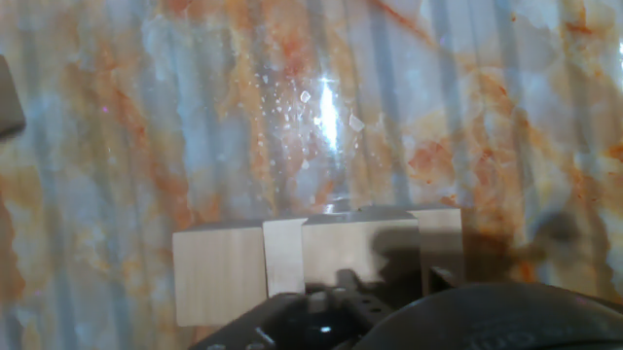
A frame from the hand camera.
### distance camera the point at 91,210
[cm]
34.5 centimeters

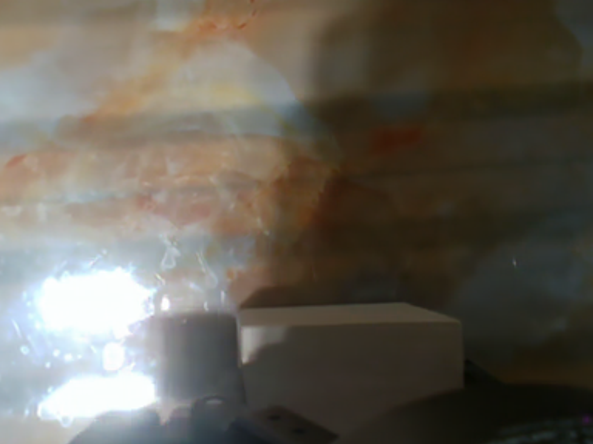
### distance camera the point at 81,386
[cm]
24.0 centimeters

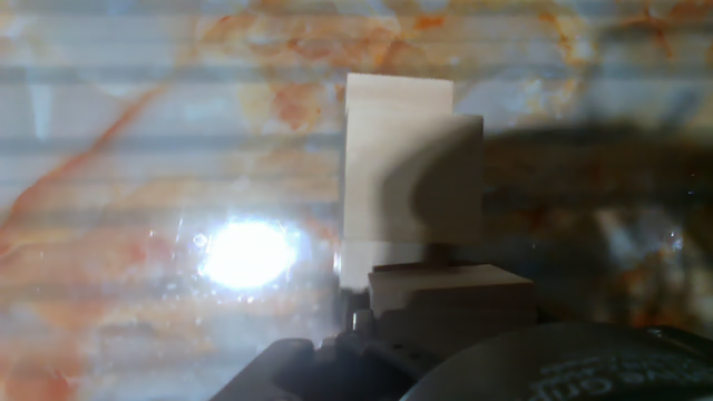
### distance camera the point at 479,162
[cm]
22.2 centimeters

